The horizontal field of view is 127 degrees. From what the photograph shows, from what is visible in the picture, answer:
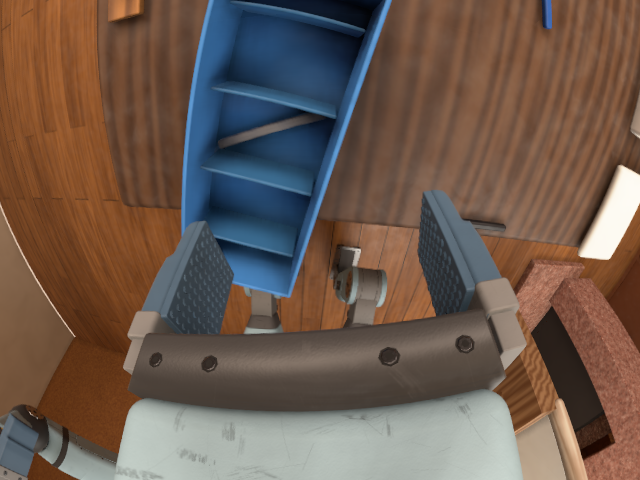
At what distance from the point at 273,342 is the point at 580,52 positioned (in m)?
0.506

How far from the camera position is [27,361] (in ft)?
5.119

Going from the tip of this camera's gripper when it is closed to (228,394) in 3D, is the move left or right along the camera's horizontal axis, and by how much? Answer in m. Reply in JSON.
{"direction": "left", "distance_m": 0.019}

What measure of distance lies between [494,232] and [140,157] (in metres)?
0.564

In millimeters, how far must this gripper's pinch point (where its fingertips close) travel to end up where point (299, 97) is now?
228

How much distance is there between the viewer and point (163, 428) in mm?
50

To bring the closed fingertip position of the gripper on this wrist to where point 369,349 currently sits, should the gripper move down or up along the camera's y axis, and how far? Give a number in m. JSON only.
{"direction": "down", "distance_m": 0.026}

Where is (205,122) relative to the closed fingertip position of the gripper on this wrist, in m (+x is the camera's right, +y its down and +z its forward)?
(-0.123, -0.127, 0.149)

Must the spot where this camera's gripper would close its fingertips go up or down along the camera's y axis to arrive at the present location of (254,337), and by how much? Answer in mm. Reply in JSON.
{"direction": "down", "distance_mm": 25}

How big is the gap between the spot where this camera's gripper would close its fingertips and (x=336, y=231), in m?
1.248

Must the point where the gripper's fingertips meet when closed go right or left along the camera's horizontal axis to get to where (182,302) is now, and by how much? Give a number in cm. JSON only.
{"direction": "left", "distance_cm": 4.9}

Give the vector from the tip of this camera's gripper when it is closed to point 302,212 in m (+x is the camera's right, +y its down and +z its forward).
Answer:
(-0.023, -0.037, 0.269)

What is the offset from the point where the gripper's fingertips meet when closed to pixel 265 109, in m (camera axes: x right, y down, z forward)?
(-0.064, -0.155, 0.186)

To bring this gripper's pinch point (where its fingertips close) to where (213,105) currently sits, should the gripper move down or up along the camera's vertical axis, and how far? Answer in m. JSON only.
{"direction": "up", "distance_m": 0.150}

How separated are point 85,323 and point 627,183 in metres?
3.507

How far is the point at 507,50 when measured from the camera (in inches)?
9.97

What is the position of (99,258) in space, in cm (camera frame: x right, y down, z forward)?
(-150.0, 12.6, 156.7)

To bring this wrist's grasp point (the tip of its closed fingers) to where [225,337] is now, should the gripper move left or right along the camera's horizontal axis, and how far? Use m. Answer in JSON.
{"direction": "left", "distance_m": 0.023}

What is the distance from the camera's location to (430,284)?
11.5 centimetres

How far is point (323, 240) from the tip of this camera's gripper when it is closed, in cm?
127.9
